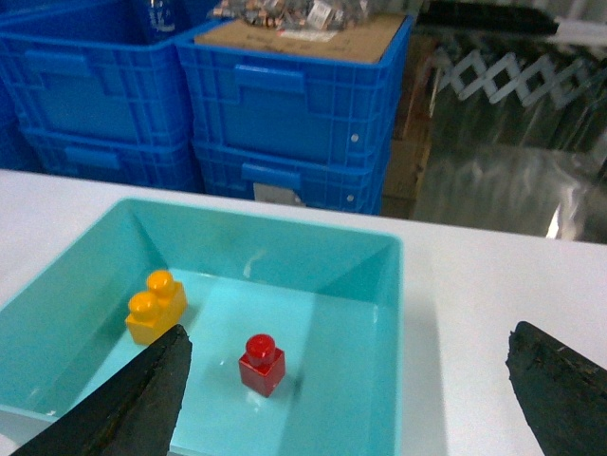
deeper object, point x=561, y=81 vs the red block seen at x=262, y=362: point x=561, y=81
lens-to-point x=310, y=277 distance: 17.2 in
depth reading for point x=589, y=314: 17.7 in
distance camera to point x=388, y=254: 15.5 in
